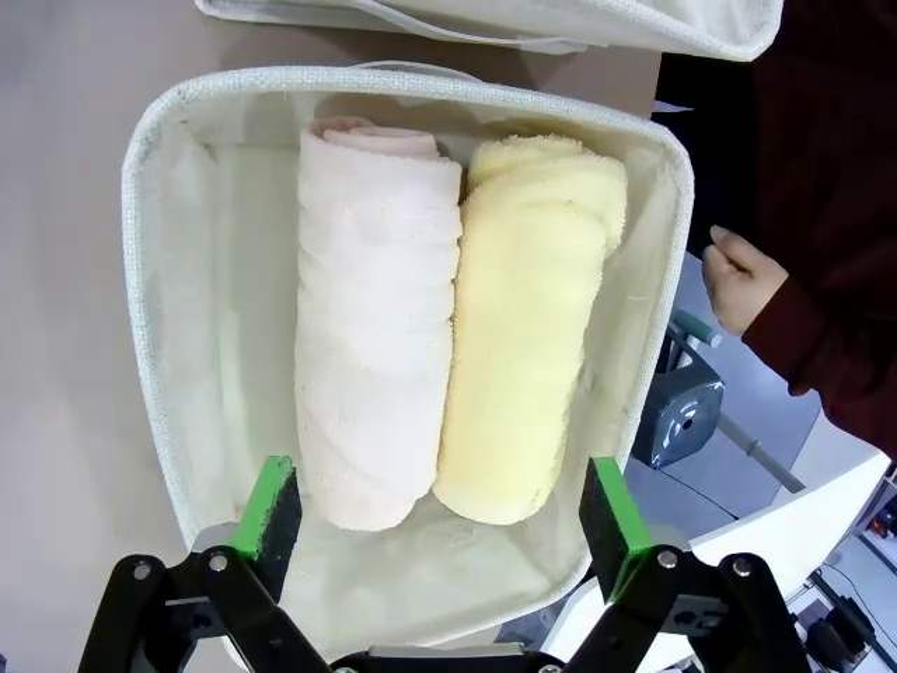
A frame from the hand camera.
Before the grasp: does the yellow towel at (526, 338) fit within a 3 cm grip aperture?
no

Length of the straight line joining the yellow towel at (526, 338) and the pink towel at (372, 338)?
7.2 cm

